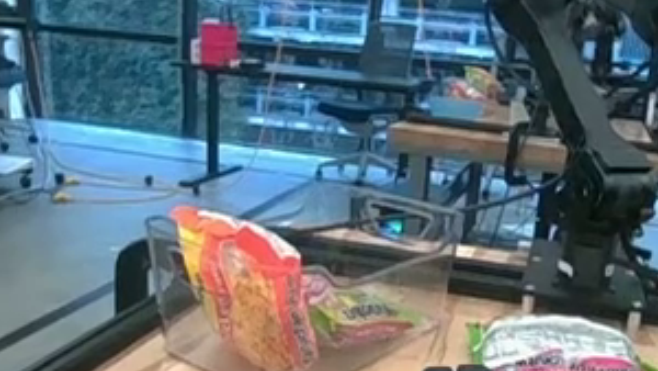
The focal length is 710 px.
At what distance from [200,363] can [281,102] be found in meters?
4.358

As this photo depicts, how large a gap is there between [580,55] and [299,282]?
0.442 m

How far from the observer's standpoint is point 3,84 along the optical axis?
5.059 meters

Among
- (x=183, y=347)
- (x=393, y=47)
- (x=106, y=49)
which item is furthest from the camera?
(x=106, y=49)

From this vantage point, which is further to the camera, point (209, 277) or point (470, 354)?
point (470, 354)

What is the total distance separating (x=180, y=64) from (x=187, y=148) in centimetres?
64.7

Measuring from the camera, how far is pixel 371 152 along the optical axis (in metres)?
4.681

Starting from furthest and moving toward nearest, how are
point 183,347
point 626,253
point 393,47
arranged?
point 393,47
point 626,253
point 183,347

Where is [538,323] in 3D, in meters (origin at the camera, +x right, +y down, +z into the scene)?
(0.174, 0.115, 0.570)

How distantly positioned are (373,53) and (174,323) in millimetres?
4033

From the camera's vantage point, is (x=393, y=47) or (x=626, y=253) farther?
(x=393, y=47)

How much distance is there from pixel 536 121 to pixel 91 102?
3.969 m

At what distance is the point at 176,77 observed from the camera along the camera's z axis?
5.040 metres

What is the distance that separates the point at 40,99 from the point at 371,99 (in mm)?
2449

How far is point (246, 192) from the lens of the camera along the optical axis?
15.074ft

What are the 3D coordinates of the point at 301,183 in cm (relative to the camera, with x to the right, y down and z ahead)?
(-17.2, -0.3, 481.5)

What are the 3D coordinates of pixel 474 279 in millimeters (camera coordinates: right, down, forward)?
(158, 102, 754)

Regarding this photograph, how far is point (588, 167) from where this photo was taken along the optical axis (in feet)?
2.258

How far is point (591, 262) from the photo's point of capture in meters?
0.705

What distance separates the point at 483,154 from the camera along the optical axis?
204.2cm

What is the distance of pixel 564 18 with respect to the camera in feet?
2.536

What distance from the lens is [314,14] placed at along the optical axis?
472.2 centimetres
